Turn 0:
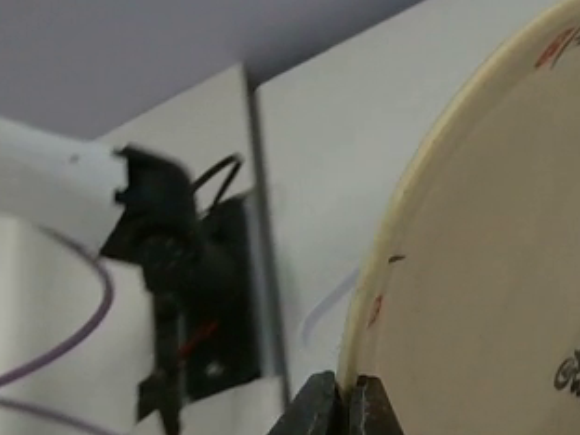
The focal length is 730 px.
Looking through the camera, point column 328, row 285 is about 600 millimeters away.
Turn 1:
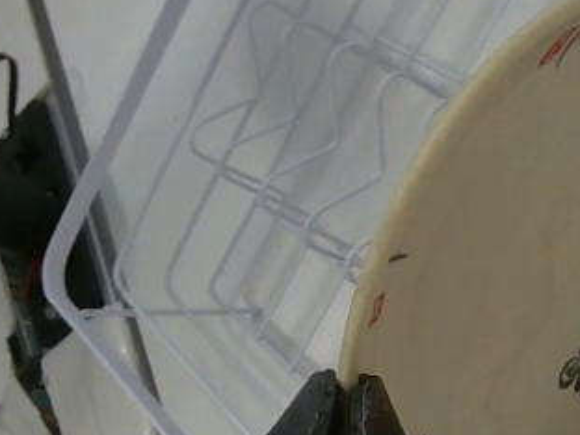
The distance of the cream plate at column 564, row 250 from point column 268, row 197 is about 270 millimeters.
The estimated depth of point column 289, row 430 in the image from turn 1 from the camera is 108 millimeters.
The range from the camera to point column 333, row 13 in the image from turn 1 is 438 millimeters.
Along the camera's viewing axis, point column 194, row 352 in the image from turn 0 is 624 millimeters out.
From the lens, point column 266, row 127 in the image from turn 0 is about 757 millimeters away.
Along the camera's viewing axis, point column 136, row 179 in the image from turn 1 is 530 millimeters out.
